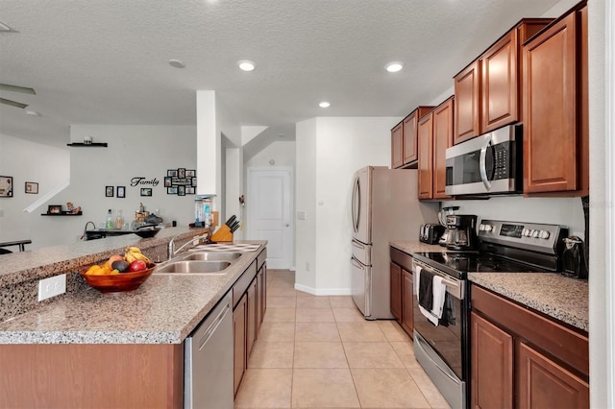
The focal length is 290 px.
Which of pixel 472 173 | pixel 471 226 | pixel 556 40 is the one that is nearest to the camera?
pixel 556 40

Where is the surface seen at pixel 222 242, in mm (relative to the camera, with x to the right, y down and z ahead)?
(-929, 415, 3174)

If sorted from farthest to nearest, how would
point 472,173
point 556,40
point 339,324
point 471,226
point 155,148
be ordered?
point 155,148 → point 339,324 → point 471,226 → point 472,173 → point 556,40

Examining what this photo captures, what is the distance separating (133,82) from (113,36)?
2.97ft

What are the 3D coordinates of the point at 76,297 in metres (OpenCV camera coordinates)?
(-1.00, 0.40, 1.26)

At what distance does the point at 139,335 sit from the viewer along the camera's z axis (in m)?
0.92

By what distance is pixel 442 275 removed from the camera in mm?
1918

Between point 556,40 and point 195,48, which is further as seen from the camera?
point 195,48

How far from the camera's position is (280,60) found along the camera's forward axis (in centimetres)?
253

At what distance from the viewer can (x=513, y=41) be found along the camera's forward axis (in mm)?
1741

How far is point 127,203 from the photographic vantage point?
4863 millimetres

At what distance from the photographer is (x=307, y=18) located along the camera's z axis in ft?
6.50

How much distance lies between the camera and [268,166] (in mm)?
5688

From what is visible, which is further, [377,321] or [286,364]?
[377,321]

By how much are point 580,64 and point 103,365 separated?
2.25 metres

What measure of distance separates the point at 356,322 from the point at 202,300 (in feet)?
7.80

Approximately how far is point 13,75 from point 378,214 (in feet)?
12.9

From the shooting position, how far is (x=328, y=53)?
2.42 metres

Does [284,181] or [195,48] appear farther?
[284,181]

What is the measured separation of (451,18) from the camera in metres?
1.97

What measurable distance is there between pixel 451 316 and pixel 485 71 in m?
1.66

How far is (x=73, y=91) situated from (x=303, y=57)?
2766mm

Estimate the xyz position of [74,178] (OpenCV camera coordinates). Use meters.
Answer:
(-3.83, -0.43, 4.77)
